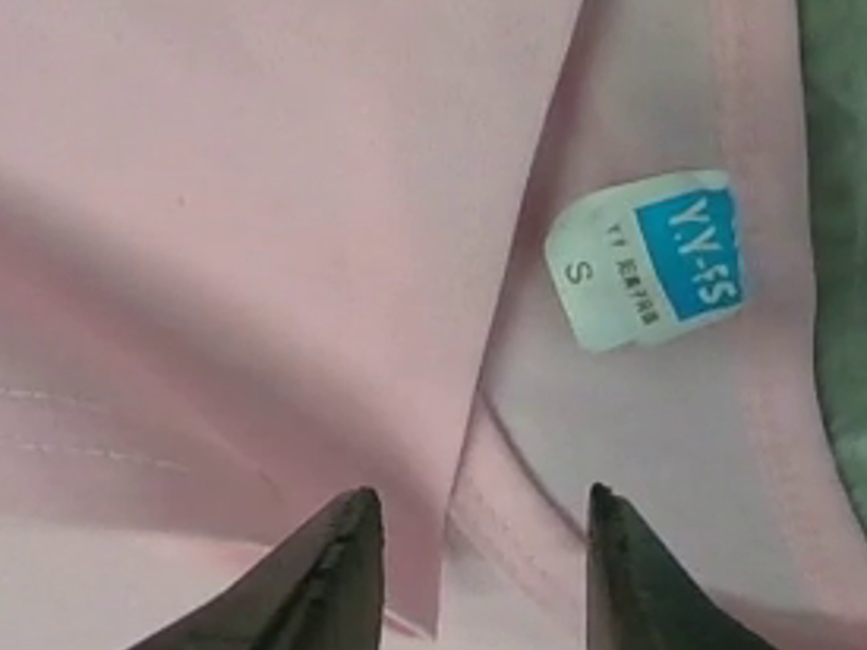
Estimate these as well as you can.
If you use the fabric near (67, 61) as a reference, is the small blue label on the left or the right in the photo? right
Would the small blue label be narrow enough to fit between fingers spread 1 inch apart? yes
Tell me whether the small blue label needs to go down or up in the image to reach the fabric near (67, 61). up
